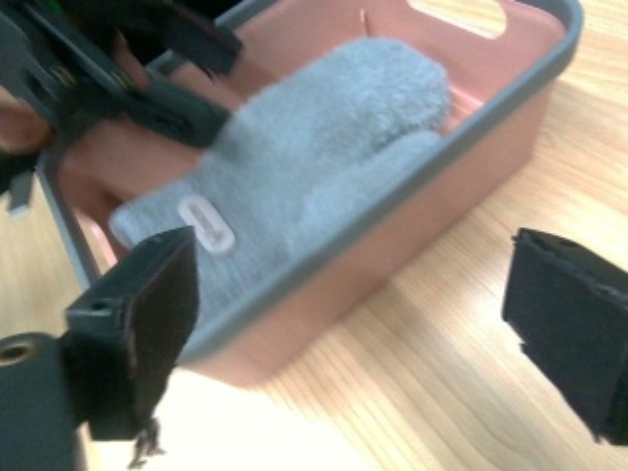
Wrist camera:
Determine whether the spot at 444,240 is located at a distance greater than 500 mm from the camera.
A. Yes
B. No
B.
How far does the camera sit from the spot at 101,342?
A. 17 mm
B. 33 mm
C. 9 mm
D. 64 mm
D.
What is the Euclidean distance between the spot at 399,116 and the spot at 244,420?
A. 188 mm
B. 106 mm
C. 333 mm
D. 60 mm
A.
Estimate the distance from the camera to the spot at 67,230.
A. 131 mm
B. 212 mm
B.
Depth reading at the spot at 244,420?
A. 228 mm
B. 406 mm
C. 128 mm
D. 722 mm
A.
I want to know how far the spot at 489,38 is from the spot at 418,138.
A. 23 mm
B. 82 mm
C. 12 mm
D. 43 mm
B.
